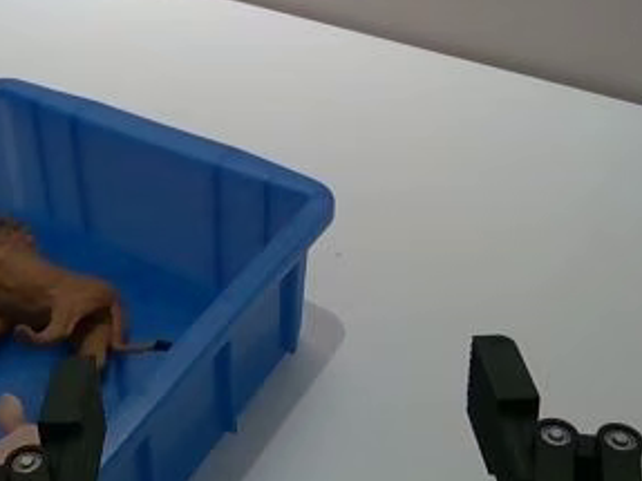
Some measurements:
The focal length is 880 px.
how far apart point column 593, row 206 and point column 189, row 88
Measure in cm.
Approximately 24.3 cm.
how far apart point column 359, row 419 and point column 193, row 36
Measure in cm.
Approximately 32.8 cm.
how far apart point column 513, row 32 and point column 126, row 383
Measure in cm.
Approximately 34.6 cm.
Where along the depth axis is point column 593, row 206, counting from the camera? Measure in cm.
Its depth is about 46.0 cm.
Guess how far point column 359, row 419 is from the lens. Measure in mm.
348 mm from the camera.
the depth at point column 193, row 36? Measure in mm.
About 583 mm.
